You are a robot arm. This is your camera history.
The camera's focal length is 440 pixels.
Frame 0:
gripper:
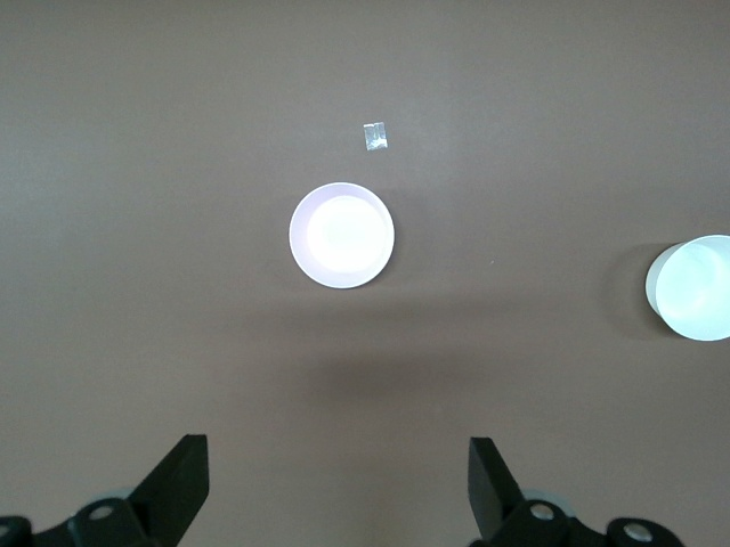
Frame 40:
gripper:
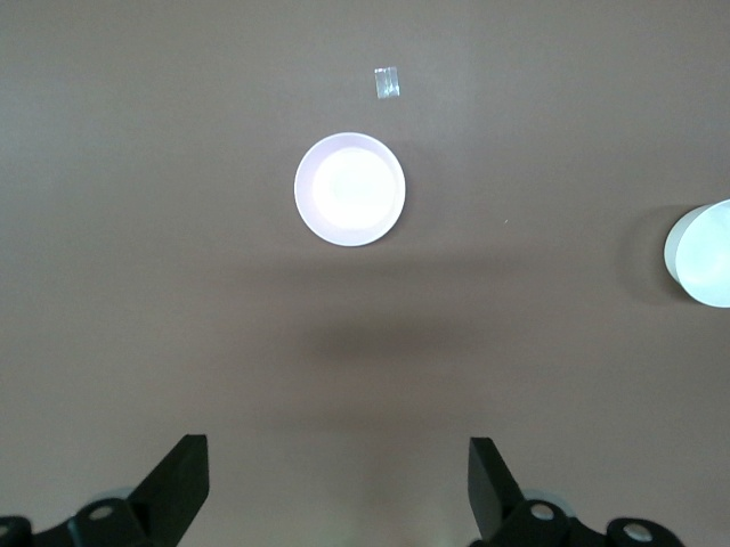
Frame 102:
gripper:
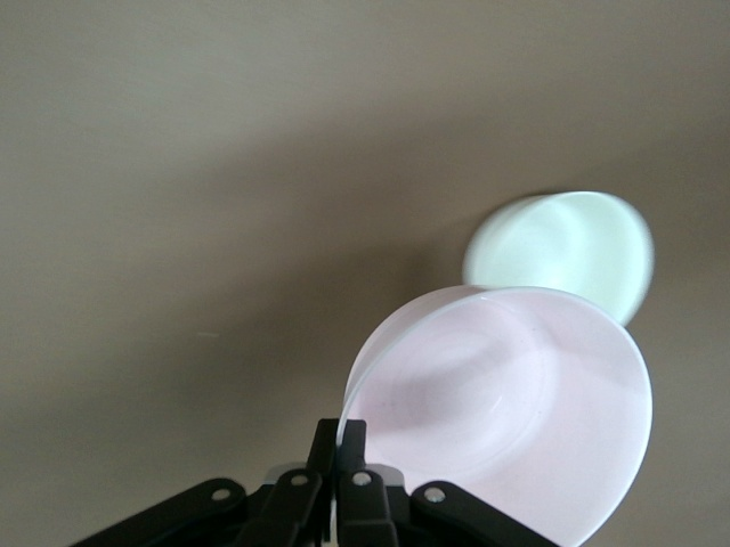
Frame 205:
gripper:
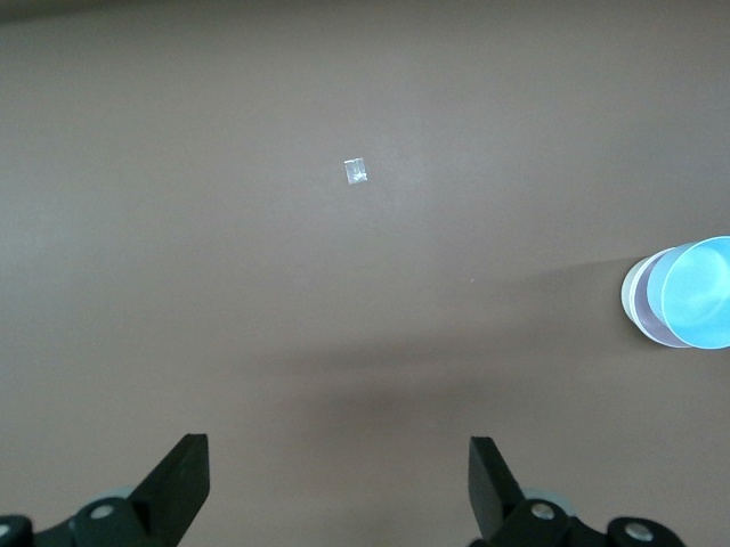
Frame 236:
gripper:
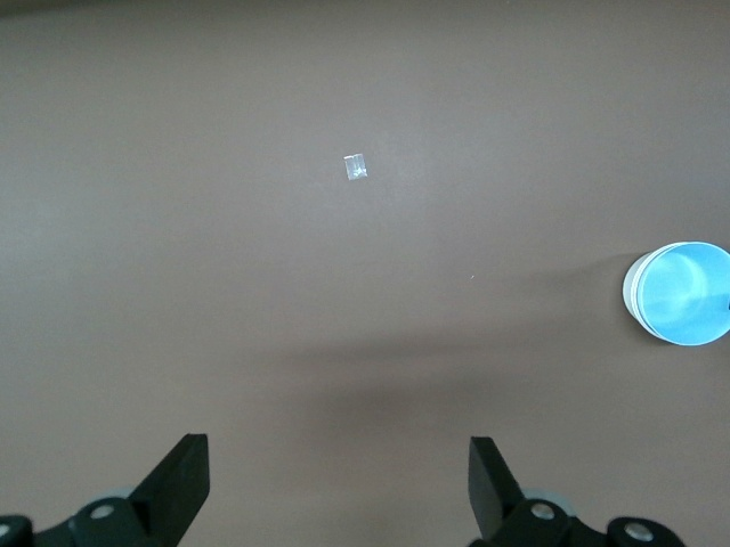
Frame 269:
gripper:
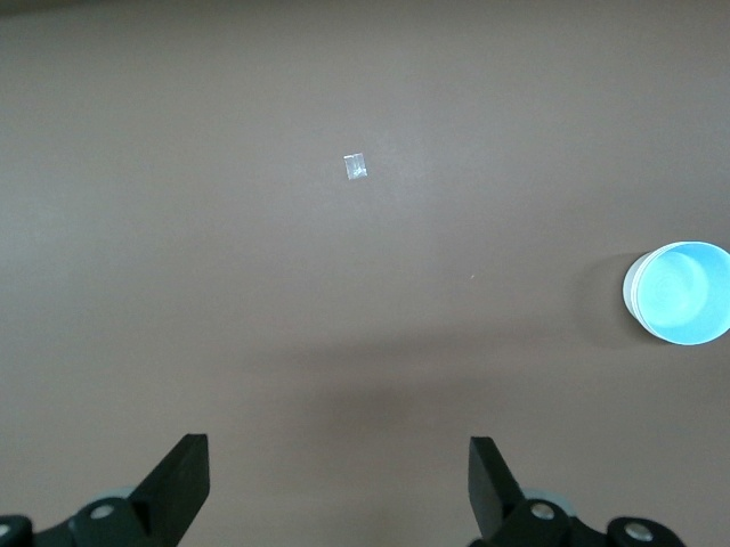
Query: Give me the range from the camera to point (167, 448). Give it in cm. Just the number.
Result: 61.6
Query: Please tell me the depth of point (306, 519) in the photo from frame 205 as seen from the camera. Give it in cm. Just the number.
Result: 61.3
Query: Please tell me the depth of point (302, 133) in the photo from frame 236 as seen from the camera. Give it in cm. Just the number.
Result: 56.5
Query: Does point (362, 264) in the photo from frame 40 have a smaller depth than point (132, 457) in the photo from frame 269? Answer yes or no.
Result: yes
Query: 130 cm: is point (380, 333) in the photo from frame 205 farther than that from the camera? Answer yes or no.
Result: no
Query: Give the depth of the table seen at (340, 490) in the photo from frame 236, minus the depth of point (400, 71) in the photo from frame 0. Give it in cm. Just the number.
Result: 9.8
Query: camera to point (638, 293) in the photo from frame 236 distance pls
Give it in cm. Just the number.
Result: 53.2
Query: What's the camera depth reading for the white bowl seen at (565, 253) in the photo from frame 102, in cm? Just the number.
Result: 32.5
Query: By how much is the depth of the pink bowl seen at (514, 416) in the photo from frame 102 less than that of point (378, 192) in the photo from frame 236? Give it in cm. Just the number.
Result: 36.7
